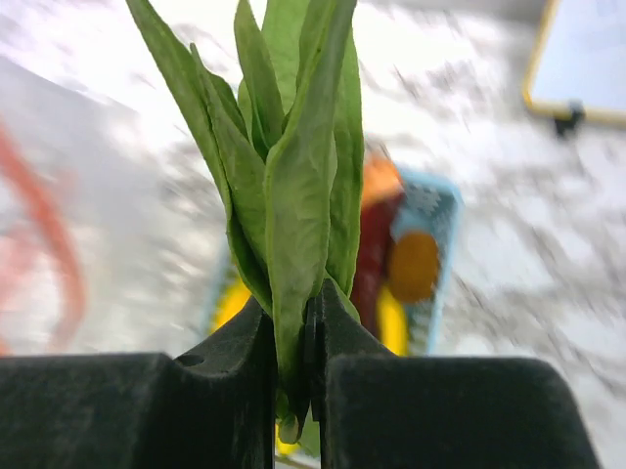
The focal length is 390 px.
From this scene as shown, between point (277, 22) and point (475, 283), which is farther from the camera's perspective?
point (475, 283)

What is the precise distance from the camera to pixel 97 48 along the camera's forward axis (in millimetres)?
538

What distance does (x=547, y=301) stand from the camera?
0.420m

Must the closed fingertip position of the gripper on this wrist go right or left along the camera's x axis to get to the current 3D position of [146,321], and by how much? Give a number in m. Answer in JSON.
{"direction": "left", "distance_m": 0.192}

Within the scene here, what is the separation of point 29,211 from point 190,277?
23.9 centimetres

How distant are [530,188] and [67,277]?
56.9cm

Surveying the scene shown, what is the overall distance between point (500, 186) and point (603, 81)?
0.151 metres

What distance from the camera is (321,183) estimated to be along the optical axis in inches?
4.40

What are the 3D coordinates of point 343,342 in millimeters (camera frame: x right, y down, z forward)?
(6, 23, 83)

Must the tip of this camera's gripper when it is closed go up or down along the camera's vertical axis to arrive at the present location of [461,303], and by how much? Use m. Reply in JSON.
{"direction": "down", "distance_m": 0.057}

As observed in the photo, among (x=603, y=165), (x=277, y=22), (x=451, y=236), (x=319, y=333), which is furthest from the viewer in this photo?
(x=603, y=165)

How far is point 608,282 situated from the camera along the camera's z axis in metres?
0.418

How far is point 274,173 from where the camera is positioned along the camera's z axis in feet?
0.327

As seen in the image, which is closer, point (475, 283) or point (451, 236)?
point (451, 236)

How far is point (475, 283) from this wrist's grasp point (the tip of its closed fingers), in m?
0.339

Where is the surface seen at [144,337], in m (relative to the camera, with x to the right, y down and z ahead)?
(-0.200, 0.119, 0.449)

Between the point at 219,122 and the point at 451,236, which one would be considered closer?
the point at 219,122

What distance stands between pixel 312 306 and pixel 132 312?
0.415m

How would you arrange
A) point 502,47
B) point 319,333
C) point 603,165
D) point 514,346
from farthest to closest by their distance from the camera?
point 502,47
point 603,165
point 514,346
point 319,333

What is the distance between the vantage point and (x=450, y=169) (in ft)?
1.506

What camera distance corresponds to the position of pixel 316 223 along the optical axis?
11.5 cm

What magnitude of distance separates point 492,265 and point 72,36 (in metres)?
0.644

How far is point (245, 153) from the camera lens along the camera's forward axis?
9.9cm

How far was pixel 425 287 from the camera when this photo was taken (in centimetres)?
34.4

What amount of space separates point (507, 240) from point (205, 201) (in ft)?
1.180

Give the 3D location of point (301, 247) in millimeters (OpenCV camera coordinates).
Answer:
(-4, 3, 113)

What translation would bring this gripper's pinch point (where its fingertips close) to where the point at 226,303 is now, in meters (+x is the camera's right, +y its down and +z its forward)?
(-0.078, 0.046, 0.221)
